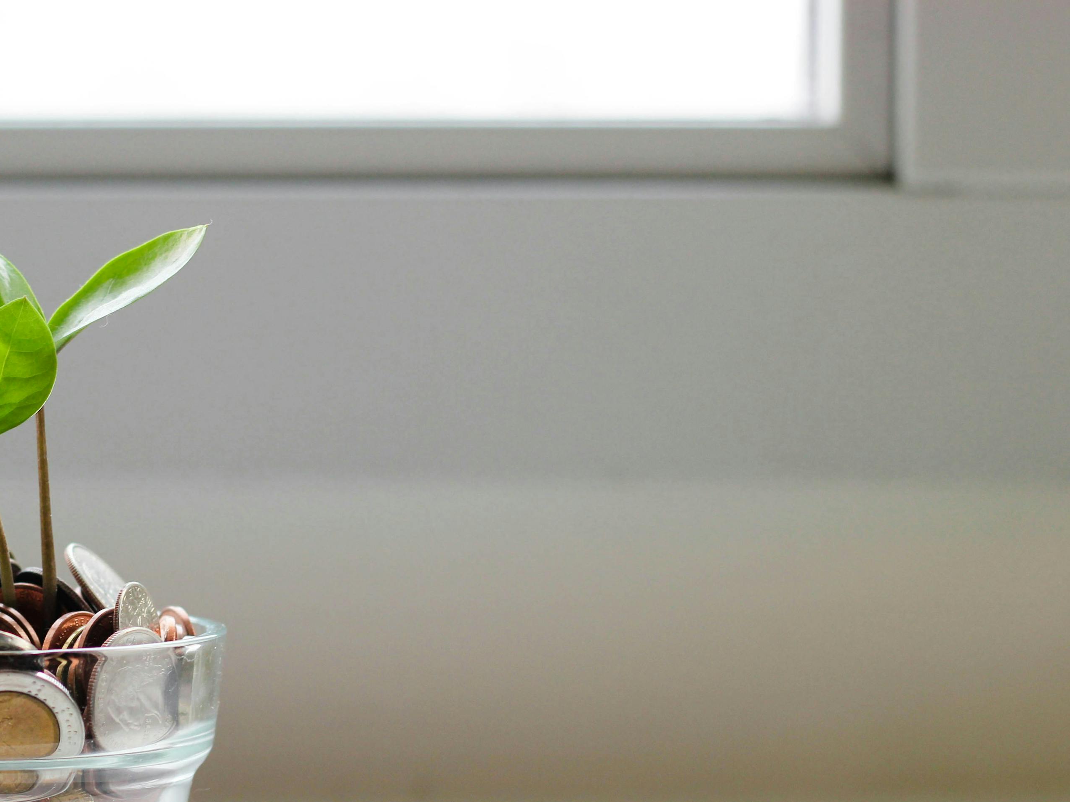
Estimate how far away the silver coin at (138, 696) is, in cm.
64.2
